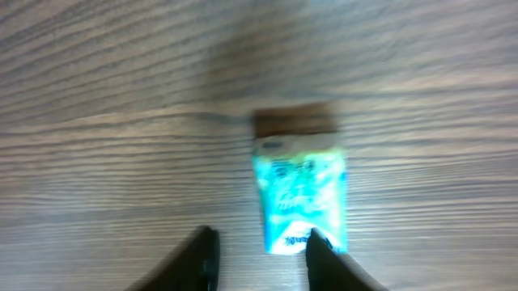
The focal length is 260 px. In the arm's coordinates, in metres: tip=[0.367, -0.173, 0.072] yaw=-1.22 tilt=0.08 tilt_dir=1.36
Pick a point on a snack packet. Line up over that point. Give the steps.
Snack packet: pixel (299, 161)
Spot straight below the gripper: (265, 169)
Offset right in the picture ≈ 0.018 m
Offset up in the picture ≈ 0.006 m
Picture right, in the arm's axes = (cos(yaw), sin(yaw)) = (cos(-1.22), sin(-1.22)) = (0.344, -0.939)
Picture up, in the arm's axes = (-sin(yaw), cos(yaw)) = (0.939, 0.344)
Move = offset right × picture right + offset up × picture up = 0.018 × (0.344, -0.939) + 0.006 × (0.939, 0.344) = (0.012, -0.015) m
Goal = tip + move = (0.367, -0.173) + (0.012, -0.015) = (0.379, -0.188) m
Distance to move = √(0.012² + (-0.015)²) = 0.019 m
Lined up before the move (within 0.02 m)? 0.019 < 0.02, so yes
